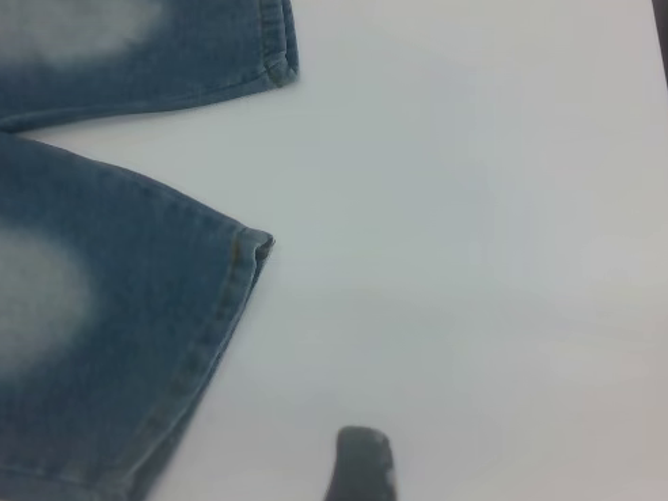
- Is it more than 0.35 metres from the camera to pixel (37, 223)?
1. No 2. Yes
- 2. Yes
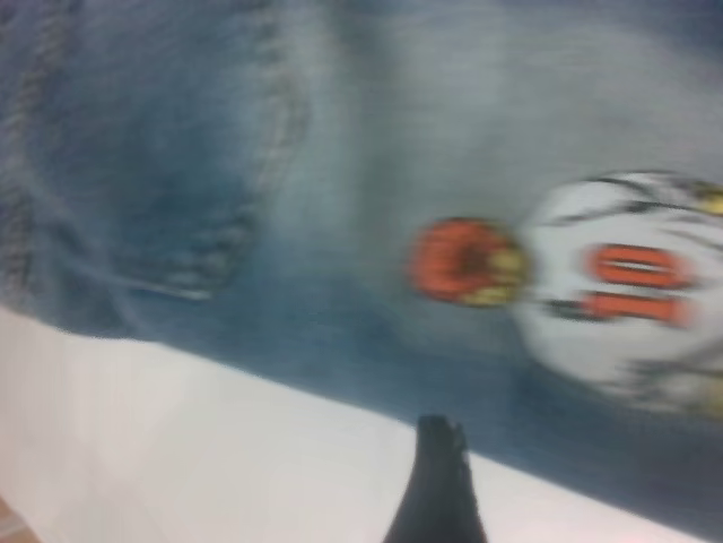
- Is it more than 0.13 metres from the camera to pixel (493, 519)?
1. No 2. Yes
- 2. Yes
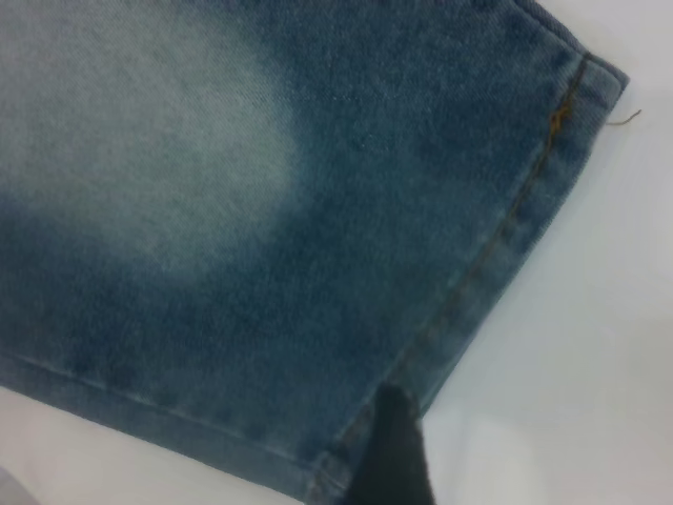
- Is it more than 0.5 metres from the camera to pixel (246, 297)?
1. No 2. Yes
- 1. No
